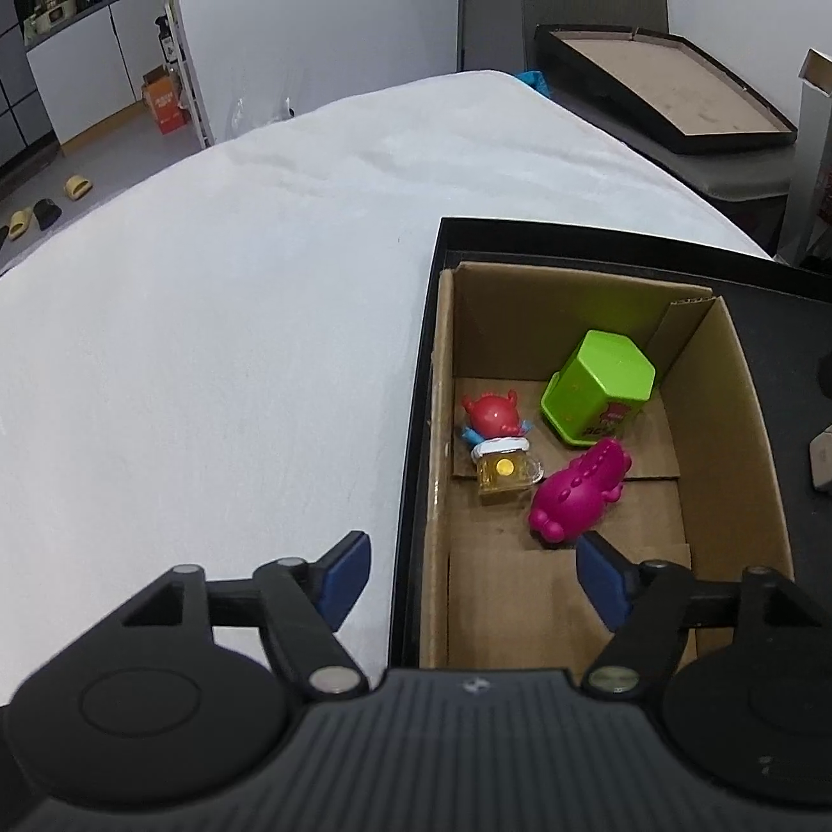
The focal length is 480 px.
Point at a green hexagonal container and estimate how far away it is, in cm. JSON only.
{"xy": [606, 379], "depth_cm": 24.6}
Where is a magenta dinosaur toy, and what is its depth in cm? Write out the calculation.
Location: (570, 501)
Opposite edges: (532, 529), (630, 458)
Span in pixels = √((630 - 532)² + (529 - 458)²) = 121 px
True span ≈ 6.7 cm
Depth = focal length · true span / span in pixels = 480 · 6.7 / 121 = 26.6 cm
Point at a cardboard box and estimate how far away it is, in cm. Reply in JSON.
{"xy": [503, 599], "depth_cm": 24.8}
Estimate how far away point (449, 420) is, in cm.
20.9
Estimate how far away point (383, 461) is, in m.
0.294
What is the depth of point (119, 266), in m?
0.387
